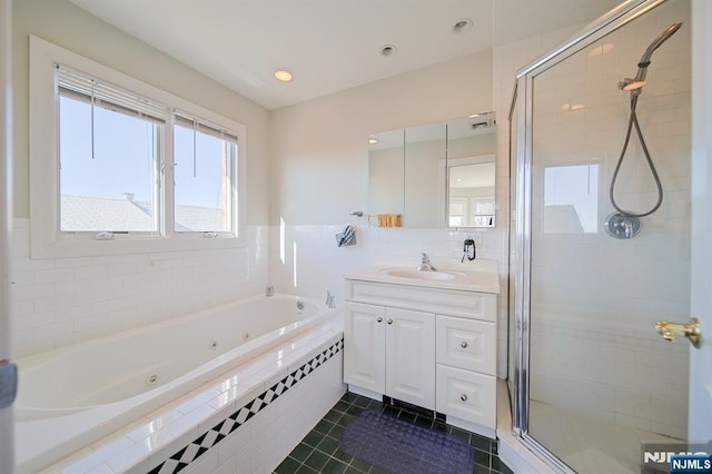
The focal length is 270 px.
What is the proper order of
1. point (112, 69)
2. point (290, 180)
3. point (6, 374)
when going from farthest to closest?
point (290, 180) > point (112, 69) > point (6, 374)

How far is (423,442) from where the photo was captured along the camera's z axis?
151cm

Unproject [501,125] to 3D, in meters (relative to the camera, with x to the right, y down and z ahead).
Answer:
(1.02, -0.79, 1.91)

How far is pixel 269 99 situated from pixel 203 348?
2.28 m

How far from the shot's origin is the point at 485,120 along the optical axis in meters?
1.91

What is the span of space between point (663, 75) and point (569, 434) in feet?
6.28

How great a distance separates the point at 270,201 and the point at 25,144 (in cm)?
170

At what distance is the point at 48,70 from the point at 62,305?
1279mm

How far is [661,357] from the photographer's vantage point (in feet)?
4.65

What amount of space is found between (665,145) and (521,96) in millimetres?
738

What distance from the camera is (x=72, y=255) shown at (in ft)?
5.14

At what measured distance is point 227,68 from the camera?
84.9 inches

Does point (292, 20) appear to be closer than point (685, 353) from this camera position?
No

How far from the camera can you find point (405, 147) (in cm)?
218

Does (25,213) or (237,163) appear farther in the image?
(237,163)

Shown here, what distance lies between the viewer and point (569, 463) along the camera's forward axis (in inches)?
49.3

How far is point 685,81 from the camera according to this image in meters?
1.17

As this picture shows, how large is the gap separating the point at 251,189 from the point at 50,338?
1.72 meters

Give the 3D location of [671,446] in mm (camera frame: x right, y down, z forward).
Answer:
(1436, 955, 1239)

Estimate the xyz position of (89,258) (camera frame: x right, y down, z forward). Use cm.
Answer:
(-161, 13, 164)

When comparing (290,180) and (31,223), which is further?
(290,180)

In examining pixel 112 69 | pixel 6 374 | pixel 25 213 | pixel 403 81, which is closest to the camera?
pixel 6 374

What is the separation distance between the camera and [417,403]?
167cm
